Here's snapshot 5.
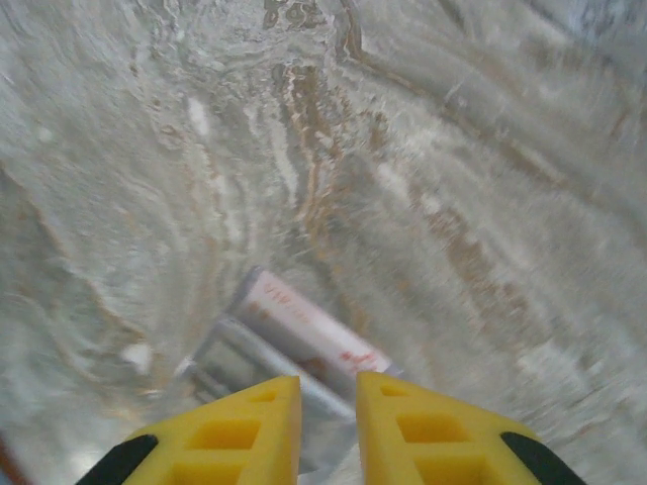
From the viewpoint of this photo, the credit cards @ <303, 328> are 0.227 meters away.
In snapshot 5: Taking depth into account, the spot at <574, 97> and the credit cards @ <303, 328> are 0.286 meters apart.
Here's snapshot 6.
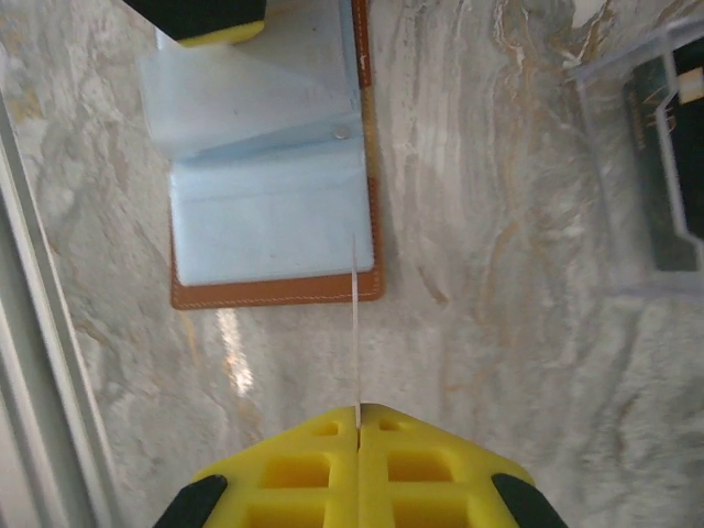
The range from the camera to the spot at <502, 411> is 0.217 meters.
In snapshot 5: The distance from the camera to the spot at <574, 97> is 0.316 meters.
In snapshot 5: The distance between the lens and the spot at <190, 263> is 0.281 meters.
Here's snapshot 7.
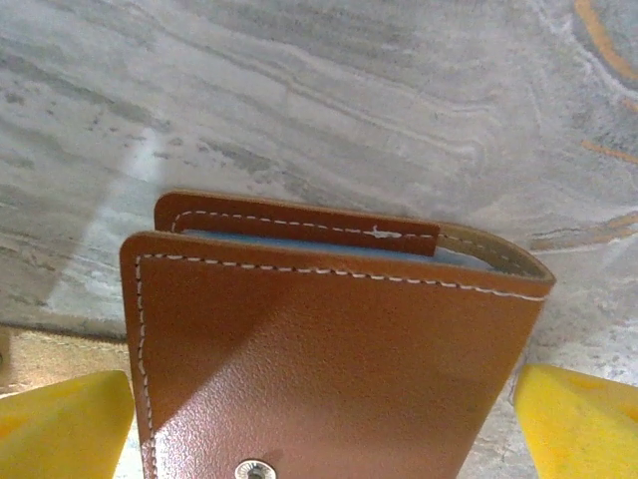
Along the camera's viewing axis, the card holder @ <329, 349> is 0.072 meters out.
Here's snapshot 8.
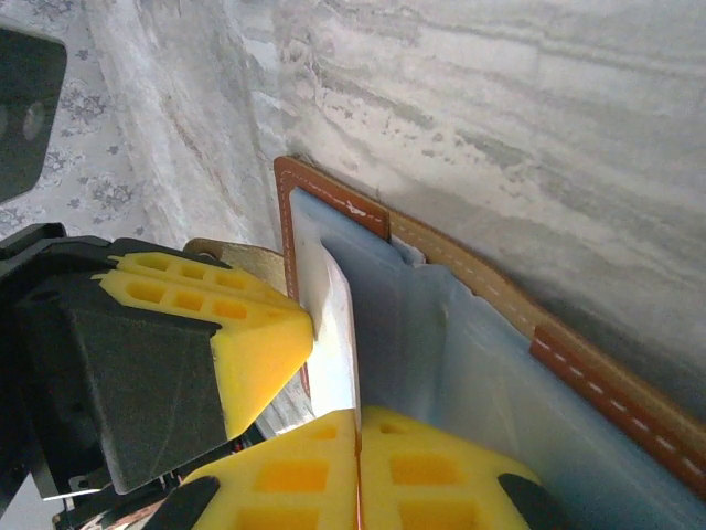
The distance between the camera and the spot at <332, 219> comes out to 0.114 meters.
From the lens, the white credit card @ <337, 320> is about 0.117 meters away.
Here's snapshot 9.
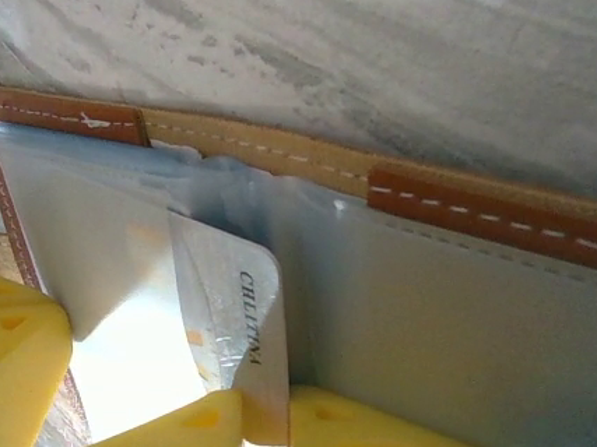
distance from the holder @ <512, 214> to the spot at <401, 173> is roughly 0.013 meters
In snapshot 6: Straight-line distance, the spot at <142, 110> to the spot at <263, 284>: 0.109 meters.
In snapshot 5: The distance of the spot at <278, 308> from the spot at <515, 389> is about 0.181 meters.
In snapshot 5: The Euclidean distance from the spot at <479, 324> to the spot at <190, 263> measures 0.211 meters.
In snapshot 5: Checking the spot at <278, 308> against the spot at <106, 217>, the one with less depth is the spot at <278, 308>.
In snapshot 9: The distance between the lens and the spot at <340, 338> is 0.080 meters.
